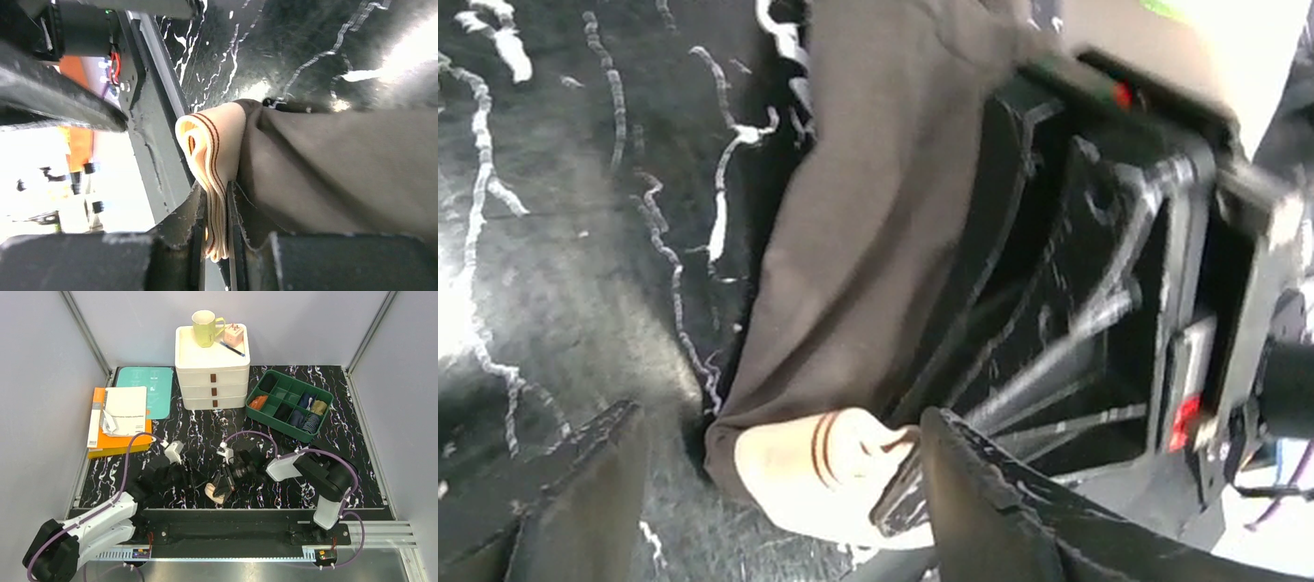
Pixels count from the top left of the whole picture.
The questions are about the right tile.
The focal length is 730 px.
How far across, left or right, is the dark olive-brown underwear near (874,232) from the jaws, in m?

It comes to 0.024 meters to the right.

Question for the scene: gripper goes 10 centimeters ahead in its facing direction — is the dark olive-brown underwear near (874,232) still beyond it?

No

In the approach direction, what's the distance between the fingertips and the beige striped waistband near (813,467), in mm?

Roughly 15 millimeters.

